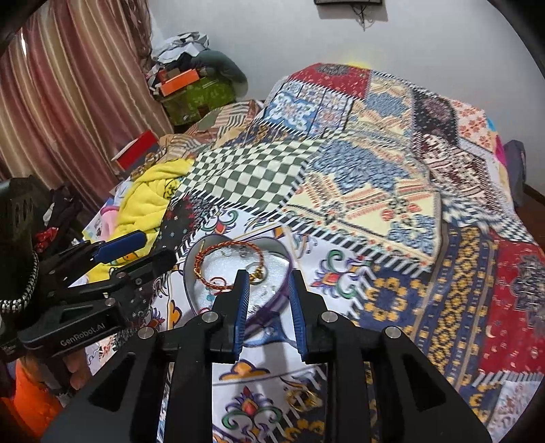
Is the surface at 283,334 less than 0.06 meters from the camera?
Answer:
No
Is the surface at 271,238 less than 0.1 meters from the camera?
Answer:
No
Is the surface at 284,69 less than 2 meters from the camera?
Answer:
Yes
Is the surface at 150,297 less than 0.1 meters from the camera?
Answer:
No
